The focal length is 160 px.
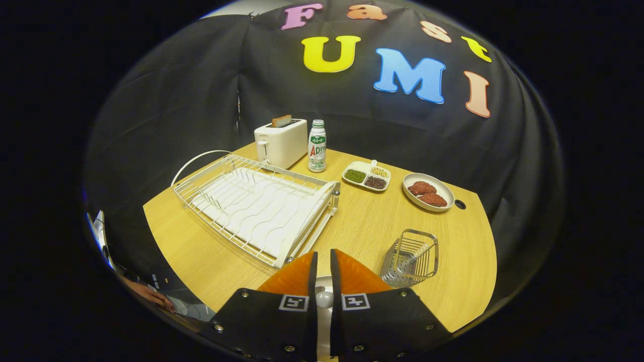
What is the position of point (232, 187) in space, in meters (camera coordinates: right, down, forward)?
(-0.290, 0.001, 0.448)

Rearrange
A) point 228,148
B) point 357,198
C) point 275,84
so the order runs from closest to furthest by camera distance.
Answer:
point 357,198
point 275,84
point 228,148

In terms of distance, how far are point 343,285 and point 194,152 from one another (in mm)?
1047

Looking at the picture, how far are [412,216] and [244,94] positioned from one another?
1147 millimetres

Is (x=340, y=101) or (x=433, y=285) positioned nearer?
(x=433, y=285)

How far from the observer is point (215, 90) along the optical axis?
62.3 cm

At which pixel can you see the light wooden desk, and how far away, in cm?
(362,226), 37.5 cm

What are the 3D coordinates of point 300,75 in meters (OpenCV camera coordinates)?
(-0.140, -0.672, 0.659)

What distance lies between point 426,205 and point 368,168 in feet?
0.878

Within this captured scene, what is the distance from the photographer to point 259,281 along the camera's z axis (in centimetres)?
23.2

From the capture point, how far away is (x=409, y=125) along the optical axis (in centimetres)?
66.8

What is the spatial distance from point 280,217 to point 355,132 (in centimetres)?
63.0

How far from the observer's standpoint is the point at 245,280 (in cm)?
22.8

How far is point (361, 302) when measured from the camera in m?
0.061

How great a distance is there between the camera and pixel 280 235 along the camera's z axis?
32.4 cm

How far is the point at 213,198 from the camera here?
0.398 meters

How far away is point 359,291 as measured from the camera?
0.075 metres

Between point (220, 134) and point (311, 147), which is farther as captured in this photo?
point (220, 134)
